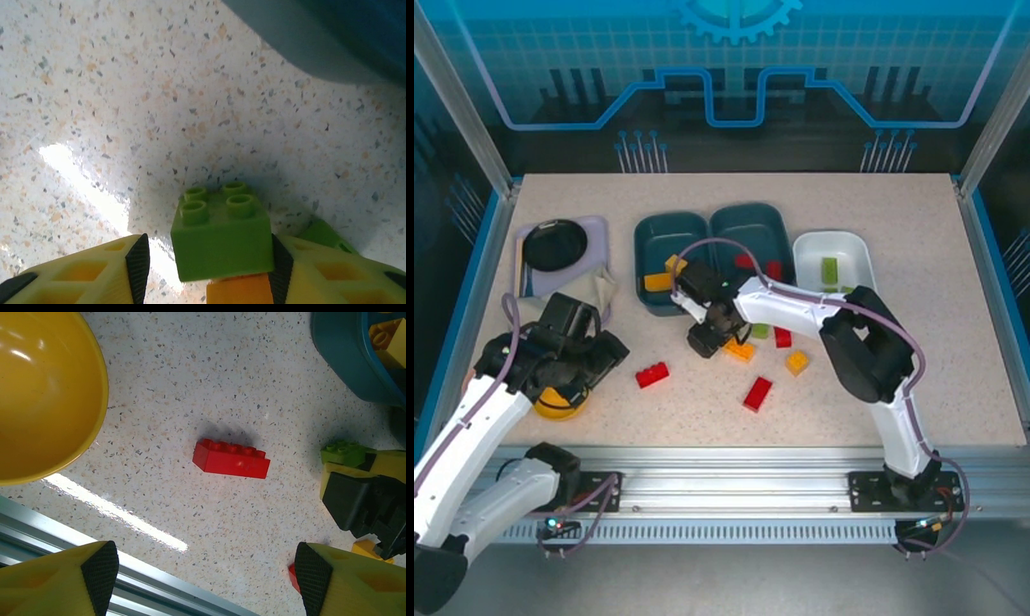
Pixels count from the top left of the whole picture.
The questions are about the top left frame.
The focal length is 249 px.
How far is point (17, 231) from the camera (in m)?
0.113
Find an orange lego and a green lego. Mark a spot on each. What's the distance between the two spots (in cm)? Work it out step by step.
Orange lego: pixel (236, 291), depth ≈ 10.3 cm
Green lego: pixel (219, 231), depth ≈ 7.6 cm
Offset in the image plane ≈ 3.5 cm
Depth offset = 10.3 - 7.6 = 2.7 cm
Total distance = √(offset in the image plane² + depth offset²) = √(3.5² + 2.7²) = 4.4 cm
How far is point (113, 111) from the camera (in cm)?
10.3
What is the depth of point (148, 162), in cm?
10.6
